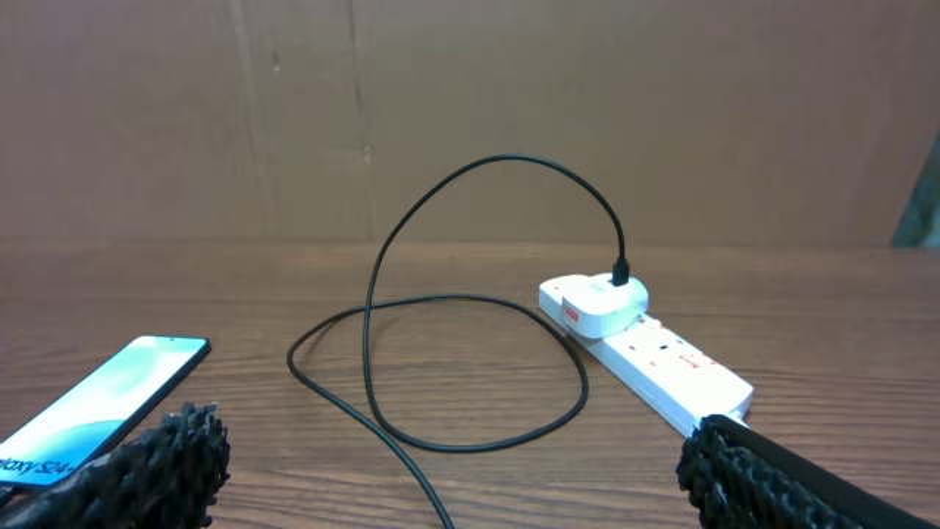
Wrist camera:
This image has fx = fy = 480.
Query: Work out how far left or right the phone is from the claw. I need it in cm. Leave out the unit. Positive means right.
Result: -27.6
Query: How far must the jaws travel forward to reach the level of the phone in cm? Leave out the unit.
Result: 18.6
